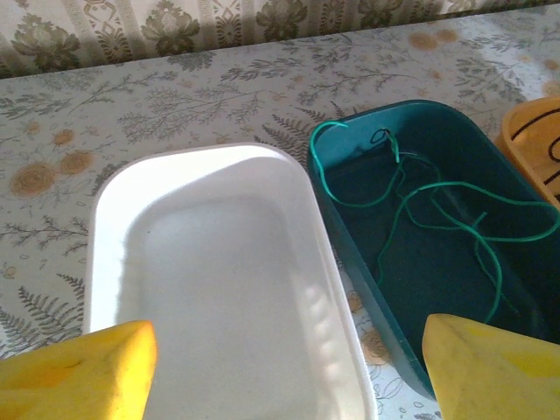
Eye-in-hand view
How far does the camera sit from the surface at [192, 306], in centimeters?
The surface at [192, 306] is at a depth of 27.6 cm.
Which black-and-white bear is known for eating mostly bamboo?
The giant panda
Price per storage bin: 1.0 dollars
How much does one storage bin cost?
1.0 dollars
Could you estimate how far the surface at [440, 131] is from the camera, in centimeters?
The surface at [440, 131] is at a depth of 32.5 cm.
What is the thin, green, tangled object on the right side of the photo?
It is a length of string or cord.
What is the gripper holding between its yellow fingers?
Nothing, it looks empty.
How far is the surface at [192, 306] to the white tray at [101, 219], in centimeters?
Between the surface at [192, 306] and the white tray at [101, 219], the distance is 9.7 cm.
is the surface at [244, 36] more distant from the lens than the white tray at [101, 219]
Yes
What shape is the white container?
It is a rectangle with rounded corners.
